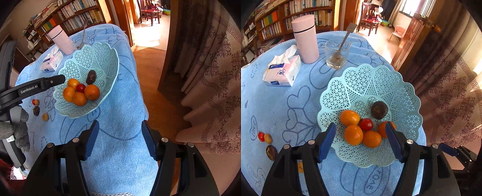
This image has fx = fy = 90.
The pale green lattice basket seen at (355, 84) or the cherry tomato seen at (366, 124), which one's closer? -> The cherry tomato.
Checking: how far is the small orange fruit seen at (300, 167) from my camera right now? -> Approx. 4.9 inches.
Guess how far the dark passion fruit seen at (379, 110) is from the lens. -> Approx. 7.6 inches.
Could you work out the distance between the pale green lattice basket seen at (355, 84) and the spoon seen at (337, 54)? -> Approx. 3.6 inches.
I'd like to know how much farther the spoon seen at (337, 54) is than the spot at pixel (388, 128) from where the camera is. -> Approx. 4.2 inches.
